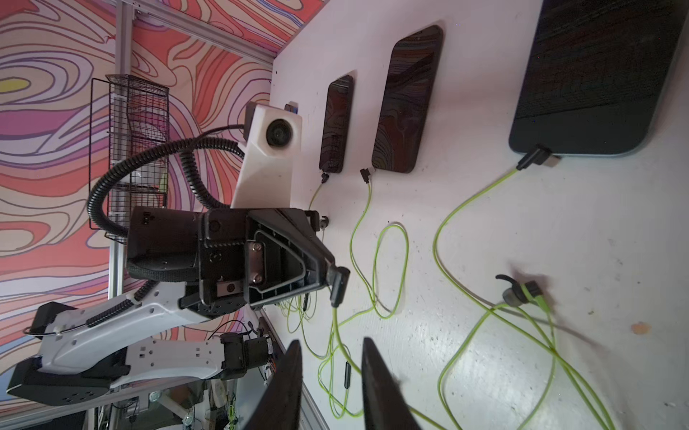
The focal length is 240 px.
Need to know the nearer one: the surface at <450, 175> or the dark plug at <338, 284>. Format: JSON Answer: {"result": "dark plug at <338, 284>"}
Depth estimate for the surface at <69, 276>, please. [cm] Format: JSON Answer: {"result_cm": 64.1}
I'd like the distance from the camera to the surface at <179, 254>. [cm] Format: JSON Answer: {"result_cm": 19.5}
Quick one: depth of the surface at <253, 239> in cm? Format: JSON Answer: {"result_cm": 17.7}
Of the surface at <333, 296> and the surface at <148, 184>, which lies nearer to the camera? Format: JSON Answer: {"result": "surface at <333, 296>"}
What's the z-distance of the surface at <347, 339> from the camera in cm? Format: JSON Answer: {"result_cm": 37.2}
